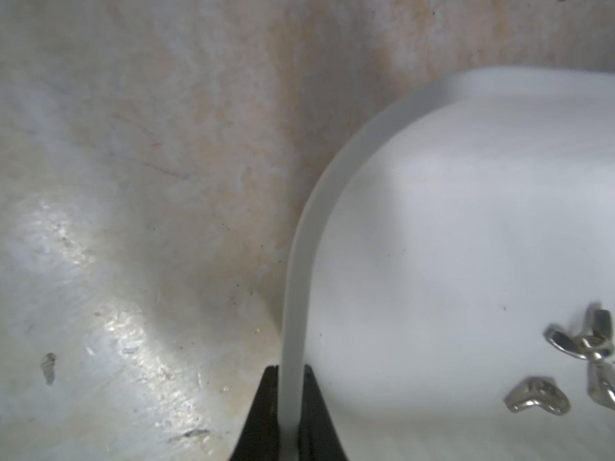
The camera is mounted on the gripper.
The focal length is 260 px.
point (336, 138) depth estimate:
0.11 metres
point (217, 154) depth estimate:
0.10 metres
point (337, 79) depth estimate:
0.11 metres
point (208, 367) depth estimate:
0.11 metres
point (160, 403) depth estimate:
0.10 metres
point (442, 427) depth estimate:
0.14 metres
